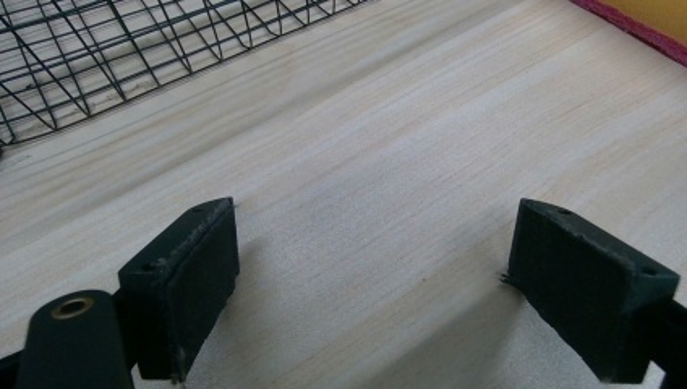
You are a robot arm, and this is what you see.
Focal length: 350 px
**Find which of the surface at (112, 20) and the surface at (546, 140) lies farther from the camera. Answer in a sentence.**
The farther one is the surface at (112, 20).

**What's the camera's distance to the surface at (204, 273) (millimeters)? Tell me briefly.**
Estimated at 74 mm.

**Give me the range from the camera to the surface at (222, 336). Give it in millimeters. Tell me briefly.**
Looks like 100 mm.

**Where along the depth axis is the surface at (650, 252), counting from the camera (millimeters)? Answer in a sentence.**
I'd say 111 mm.

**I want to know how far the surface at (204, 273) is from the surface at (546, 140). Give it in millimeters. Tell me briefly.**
roughly 125 mm

